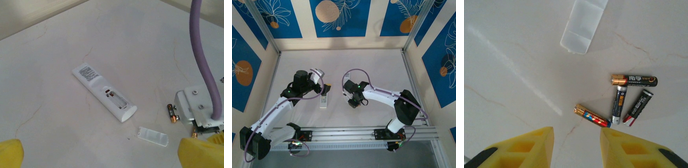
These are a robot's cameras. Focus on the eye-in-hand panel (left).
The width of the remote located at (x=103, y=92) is forty-five millimetres.
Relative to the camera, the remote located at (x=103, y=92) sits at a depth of three hundred fifty-two millimetres.
